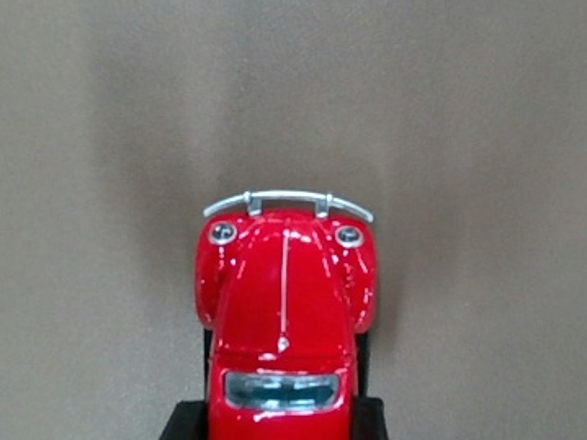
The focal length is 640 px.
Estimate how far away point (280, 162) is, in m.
0.17
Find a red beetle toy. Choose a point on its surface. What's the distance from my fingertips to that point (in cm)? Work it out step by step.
Where the fingertips would meet: pixel (279, 434), depth ≈ 16.4 cm
Red beetle toy: pixel (286, 273), depth ≈ 14.6 cm
Forward = object depth - fingertip depth = 14.6 - 16.4 = -1.8 cm
Right of the fingertips ≈ 0.3 cm
Down from the fingertips ≈ -4.4 cm
Straight-line distance = sqrt(forward^2 + right^2 + down^2) = sqrt((-1.8)^2 + 0.3^2 + (-4.4)^2) = 4.8 cm
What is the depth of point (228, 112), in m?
0.17
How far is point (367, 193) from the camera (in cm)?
17.2
